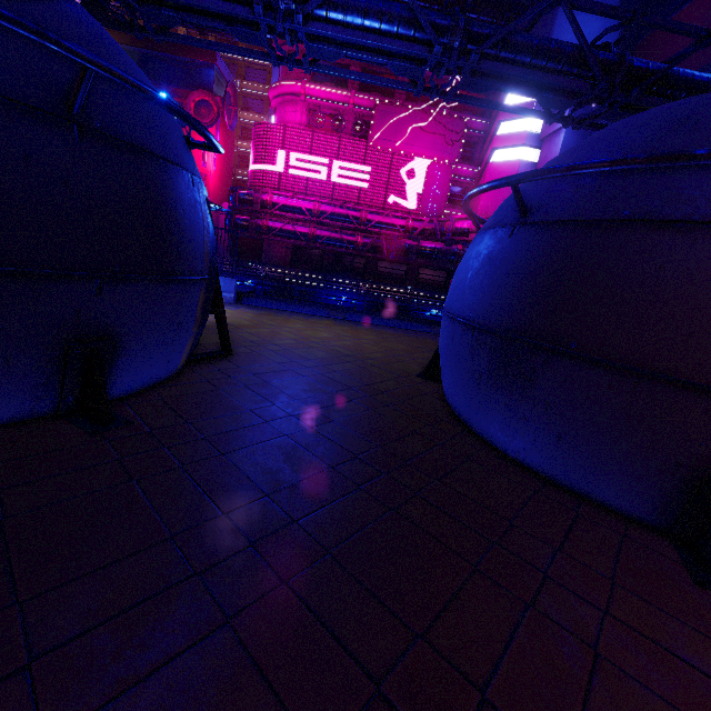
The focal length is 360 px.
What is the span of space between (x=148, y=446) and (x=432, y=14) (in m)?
12.9

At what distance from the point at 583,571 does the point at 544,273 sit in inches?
125

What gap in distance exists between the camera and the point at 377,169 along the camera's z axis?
1492 inches

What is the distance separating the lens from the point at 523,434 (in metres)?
4.74

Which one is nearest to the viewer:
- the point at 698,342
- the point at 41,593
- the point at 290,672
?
the point at 290,672

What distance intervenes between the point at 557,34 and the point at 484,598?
149 feet

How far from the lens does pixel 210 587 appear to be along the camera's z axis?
245cm

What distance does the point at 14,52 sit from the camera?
3324 millimetres

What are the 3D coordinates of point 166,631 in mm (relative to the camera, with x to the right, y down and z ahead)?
(-1136, 1656, 2133)

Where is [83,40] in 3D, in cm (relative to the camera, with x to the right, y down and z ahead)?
(-309, -358, 404)

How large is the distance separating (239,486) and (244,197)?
3989 centimetres

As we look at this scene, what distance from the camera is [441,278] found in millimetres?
43125

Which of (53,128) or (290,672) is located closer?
(290,672)

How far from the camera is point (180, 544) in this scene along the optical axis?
2.75 meters

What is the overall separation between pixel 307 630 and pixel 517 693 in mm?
1306

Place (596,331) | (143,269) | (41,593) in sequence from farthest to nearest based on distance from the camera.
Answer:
1. (143,269)
2. (596,331)
3. (41,593)

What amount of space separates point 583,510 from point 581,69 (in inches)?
503

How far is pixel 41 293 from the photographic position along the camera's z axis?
355cm

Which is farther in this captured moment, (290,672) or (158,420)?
(158,420)

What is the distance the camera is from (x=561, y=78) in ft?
34.4

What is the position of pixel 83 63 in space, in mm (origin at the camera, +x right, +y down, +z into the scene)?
(-2540, -2727, 3324)

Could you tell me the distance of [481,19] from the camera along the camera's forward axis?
41.5 meters

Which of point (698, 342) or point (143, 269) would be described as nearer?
point (698, 342)
